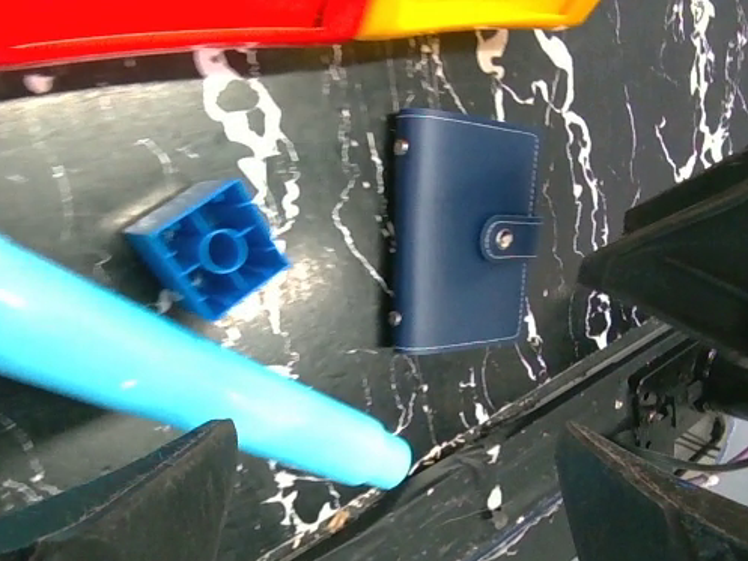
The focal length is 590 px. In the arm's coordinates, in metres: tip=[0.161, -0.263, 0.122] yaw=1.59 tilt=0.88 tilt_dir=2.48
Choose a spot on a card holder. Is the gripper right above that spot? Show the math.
Card holder: at (465, 172)
Going straight down, the gripper lands at: (264, 376)
Error right in the image: about 0.100 m
Error up in the image: about 0.076 m
Image right, in the arm's axes = (cos(yaw), sin(yaw)) = (cos(1.59), sin(1.59)) = (-0.019, 1.000)
Image up, in the arm's axes = (-sin(yaw), cos(yaw)) = (-1.000, -0.019)
Move = error right * image right + error up * image up = 0.100 * (-0.019, 1.000) + 0.076 * (-1.000, -0.019) = (-0.078, 0.099) m
Goal = tip + move = (0.161, -0.263) + (-0.078, 0.099) = (0.083, -0.164) m
Length of the move = sqrt((-0.078)^2 + 0.099^2) = 0.126 m
Lined up (within 0.02 m)? 0.126 >= 0.02, so no
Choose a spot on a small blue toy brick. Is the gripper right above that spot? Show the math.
Small blue toy brick: at (208, 247)
Going straight down, the gripper lands at: (264, 376)
Error right in the image: about -0.020 m
Error up in the image: about 0.045 m
Image right, in the arm's axes = (cos(yaw), sin(yaw)) = (cos(1.59), sin(1.59)) = (-0.019, 1.000)
Image up, in the arm's axes = (-sin(yaw), cos(yaw)) = (-1.000, -0.019)
Move = error right * image right + error up * image up = -0.020 * (-0.019, 1.000) + 0.045 * (-1.000, -0.019) = (-0.045, -0.021) m
Goal = tip + move = (0.161, -0.263) + (-0.045, -0.021) = (0.116, -0.284) m
Length of the move = sqrt((-0.045)^2 + (-0.021)^2) = 0.050 m
Lined up (within 0.02 m)? 0.050 >= 0.02, so no
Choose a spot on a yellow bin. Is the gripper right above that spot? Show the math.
Yellow bin: at (419, 23)
Going straight down, the gripper lands at: (264, 376)
Error right in the image: about 0.058 m
Error up in the image: about 0.124 m
Image right, in the arm's axes = (cos(yaw), sin(yaw)) = (cos(1.59), sin(1.59)) = (-0.019, 1.000)
Image up, in the arm's axes = (-sin(yaw), cos(yaw)) = (-1.000, -0.019)
Move = error right * image right + error up * image up = 0.058 * (-0.019, 1.000) + 0.124 * (-1.000, -0.019) = (-0.125, 0.056) m
Goal = tip + move = (0.161, -0.263) + (-0.125, 0.056) = (0.036, -0.207) m
Length of the move = sqrt((-0.125)^2 + 0.056^2) = 0.137 m
Lined up (within 0.02 m)? 0.137 >= 0.02, so no
